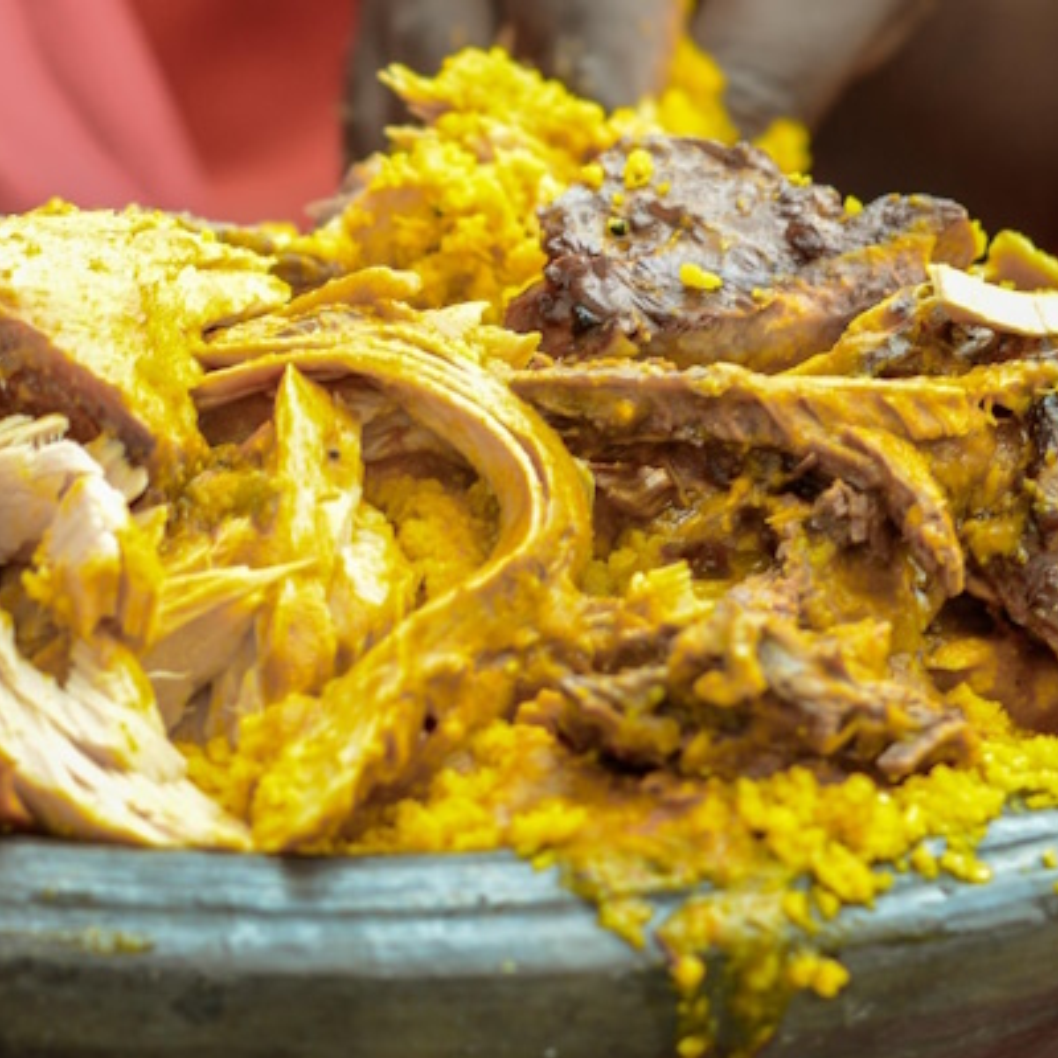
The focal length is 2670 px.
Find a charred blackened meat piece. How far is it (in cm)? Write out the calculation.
Pixel: (723, 260)
Endpoints: (509, 313), (979, 242)
Span in the image = √((979 − 509)² + (313 − 242)²) = 475 px
True span ≈ 7.1 cm
Distance from the camera = focal length × true span / span in the image = 2670 × 7.1 / 475 = 39.9 cm
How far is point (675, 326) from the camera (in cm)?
38.7
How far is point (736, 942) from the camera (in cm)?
32.0
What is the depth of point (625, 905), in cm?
32.2
